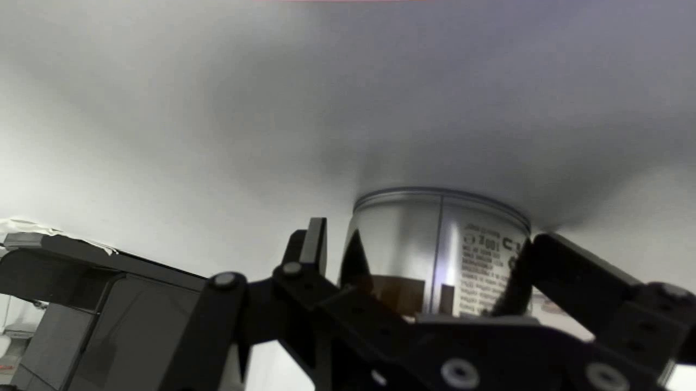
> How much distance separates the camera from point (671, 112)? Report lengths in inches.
3.0 in
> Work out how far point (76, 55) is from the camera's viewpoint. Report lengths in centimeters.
9.7 cm
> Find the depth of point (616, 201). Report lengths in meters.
0.113 m
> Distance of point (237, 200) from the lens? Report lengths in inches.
7.4 in
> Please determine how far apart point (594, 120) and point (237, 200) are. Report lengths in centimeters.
15.2 cm
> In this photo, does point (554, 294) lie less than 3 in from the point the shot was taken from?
no
